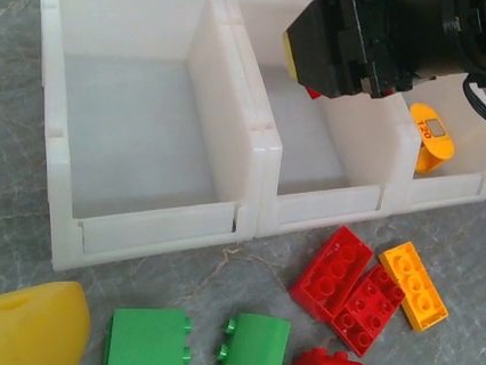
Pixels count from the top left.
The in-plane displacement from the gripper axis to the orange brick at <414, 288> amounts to 3.5 in to the right and 7.6 in down.
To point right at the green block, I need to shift 1.2 in to the left and 6.3 in down.
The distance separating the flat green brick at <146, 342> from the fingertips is 7.2 in.
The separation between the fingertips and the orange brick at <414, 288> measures 11.6 in.
